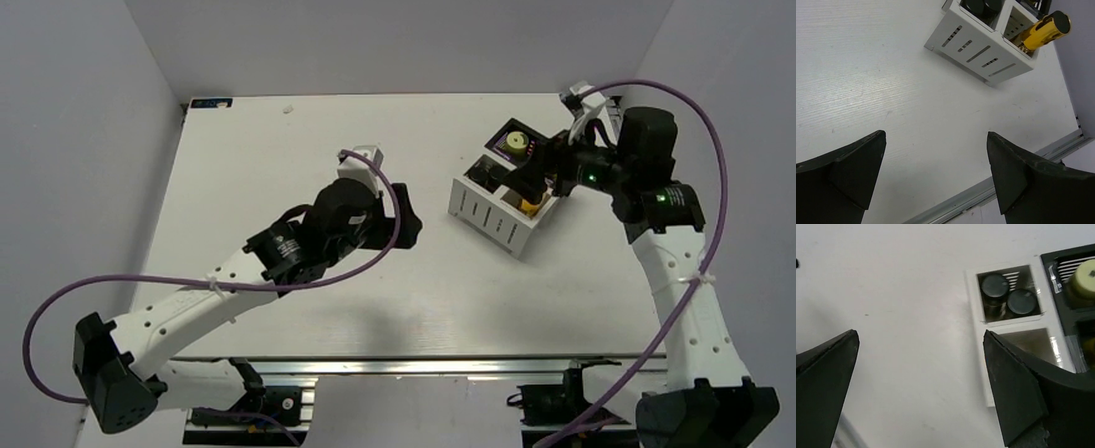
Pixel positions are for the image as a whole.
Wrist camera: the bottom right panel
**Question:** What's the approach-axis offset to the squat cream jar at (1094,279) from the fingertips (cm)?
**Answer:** The squat cream jar at (1094,279): 13.7 cm.

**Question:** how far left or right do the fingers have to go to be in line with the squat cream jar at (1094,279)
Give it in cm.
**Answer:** From here, 21.3 cm right.

